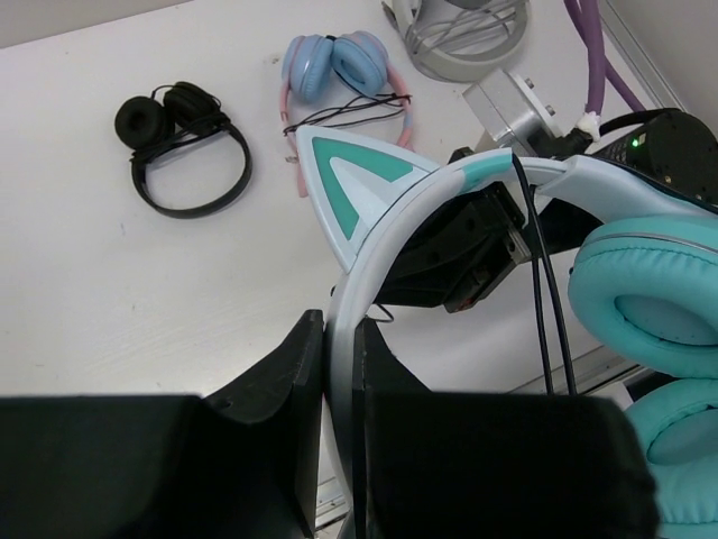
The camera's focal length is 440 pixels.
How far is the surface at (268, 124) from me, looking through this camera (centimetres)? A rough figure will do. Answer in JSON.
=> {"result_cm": 61}
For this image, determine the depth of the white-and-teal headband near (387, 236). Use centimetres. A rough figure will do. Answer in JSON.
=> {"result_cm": 14}
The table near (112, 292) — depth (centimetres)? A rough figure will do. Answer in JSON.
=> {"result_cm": 53}
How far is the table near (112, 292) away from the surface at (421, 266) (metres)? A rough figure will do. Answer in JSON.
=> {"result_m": 0.42}
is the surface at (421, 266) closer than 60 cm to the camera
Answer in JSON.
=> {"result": true}
